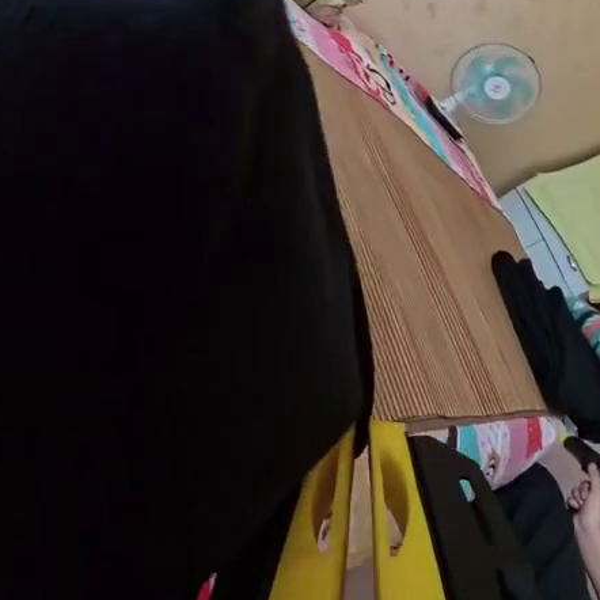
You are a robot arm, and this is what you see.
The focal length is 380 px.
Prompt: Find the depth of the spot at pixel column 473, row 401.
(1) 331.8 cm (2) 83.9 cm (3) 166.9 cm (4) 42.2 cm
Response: 4

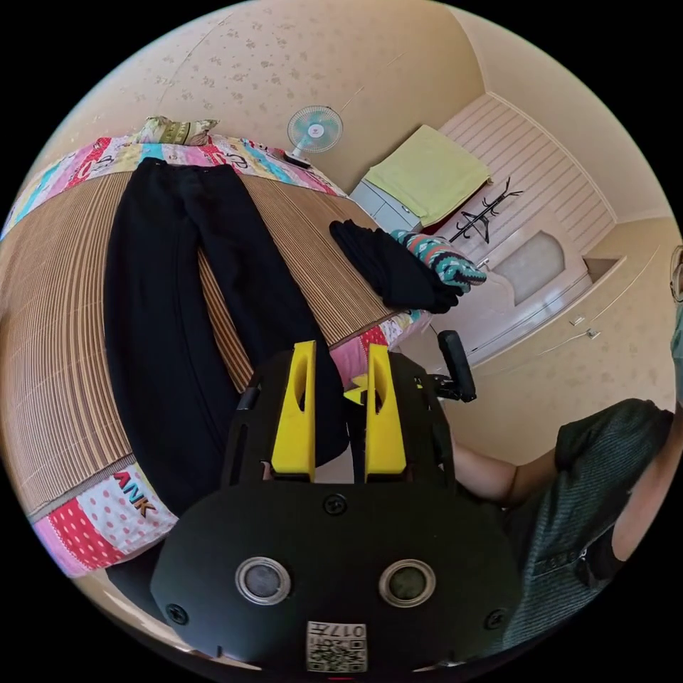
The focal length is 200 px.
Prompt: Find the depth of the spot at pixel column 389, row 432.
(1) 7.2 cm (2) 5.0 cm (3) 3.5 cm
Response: 1

